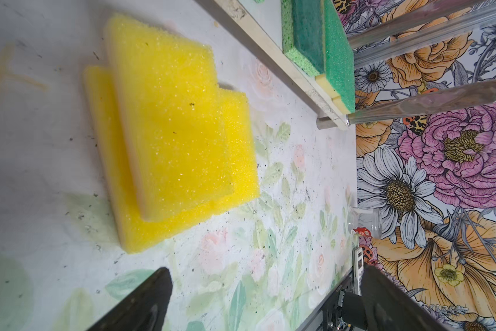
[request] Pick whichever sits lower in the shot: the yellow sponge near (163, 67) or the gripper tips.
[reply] The gripper tips are lower in the shot.
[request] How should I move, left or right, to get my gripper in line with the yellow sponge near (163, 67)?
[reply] Left, that's it.
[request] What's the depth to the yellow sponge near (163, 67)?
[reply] Its depth is about 12.9 cm.
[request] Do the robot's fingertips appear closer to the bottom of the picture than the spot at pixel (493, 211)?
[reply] Yes.
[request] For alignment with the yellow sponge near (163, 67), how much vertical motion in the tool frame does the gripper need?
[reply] Roughly 8.5 cm up.
